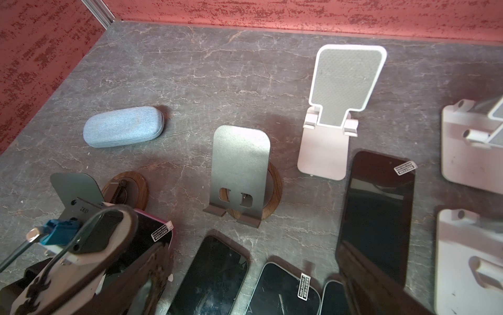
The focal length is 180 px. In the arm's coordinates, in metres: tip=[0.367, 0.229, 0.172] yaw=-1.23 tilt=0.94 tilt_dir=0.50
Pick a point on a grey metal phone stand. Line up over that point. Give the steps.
Grey metal phone stand: at (241, 192)
Spot straight below the gripper: (272, 249)
Error right in the image ≈ -0.025 m
Error up in the image ≈ 0.056 m
Image right, in the arm's axes = (cos(yaw), sin(yaw)) = (cos(-1.23), sin(-1.23)) = (0.334, -0.942)
Image up, in the arm's axes = (-sin(yaw), cos(yaw)) = (0.942, 0.334)
Move = error right · image right + error up · image up = -0.025 · (0.334, -0.942) + 0.056 · (0.942, 0.334) = (0.044, 0.042) m
New position = tip + move = (0.367, 0.229) + (0.044, 0.042) = (0.411, 0.271) m
Length of the move = √(0.044² + 0.042²) = 0.061 m
Lined up to begin with (within 0.02 m)? 0.061 ≥ 0.02, so no
